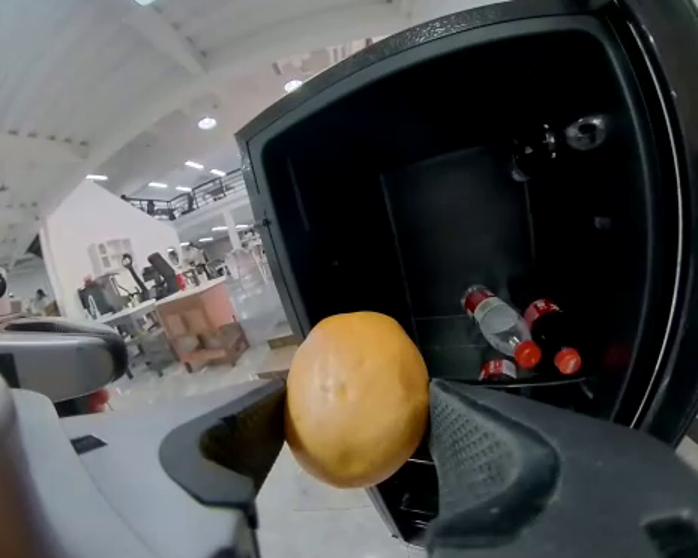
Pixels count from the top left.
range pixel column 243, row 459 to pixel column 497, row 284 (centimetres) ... 51.1
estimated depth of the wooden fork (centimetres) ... not in the image
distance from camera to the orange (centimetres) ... 9.2
